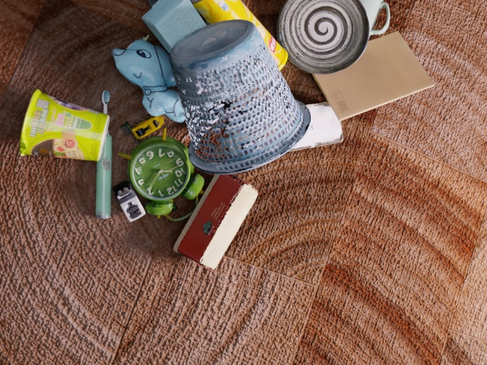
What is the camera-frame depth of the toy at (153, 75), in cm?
110.0
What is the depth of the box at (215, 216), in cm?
111.5
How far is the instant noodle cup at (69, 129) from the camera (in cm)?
101.8
